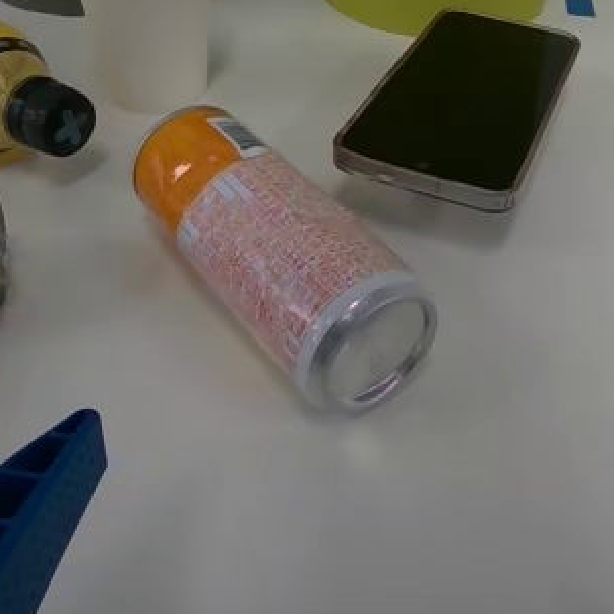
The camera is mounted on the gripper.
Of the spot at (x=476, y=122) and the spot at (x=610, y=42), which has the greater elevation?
spot at (x=476, y=122)

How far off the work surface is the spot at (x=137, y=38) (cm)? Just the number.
4.5

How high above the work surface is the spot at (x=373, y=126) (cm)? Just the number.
4.0

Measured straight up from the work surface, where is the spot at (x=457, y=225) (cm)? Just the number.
0.0

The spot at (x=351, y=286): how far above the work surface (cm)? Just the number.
5.1

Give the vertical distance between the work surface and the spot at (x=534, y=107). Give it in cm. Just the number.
3.9

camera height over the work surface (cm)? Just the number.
22.1

